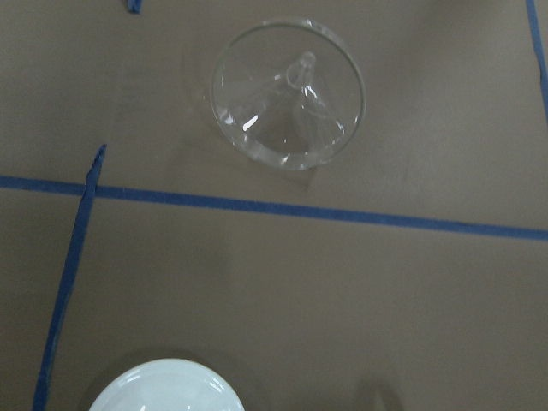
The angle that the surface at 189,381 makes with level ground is 2°.
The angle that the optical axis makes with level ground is 68°.
